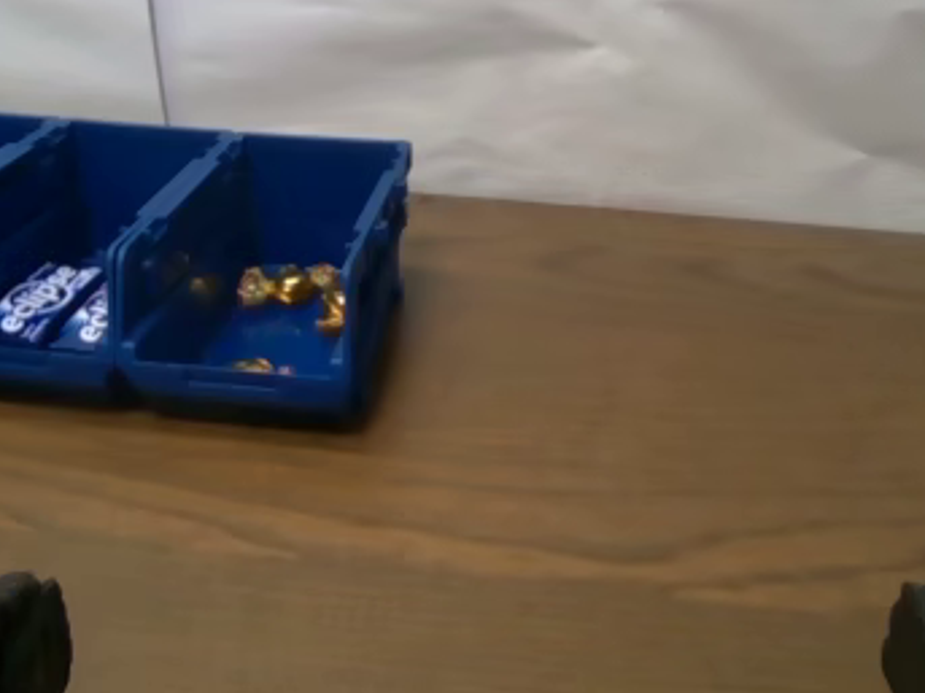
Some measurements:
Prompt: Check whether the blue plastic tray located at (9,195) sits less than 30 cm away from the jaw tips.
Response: no

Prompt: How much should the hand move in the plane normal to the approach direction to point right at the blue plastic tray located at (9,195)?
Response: left by 24.1 cm, down by 8.1 cm

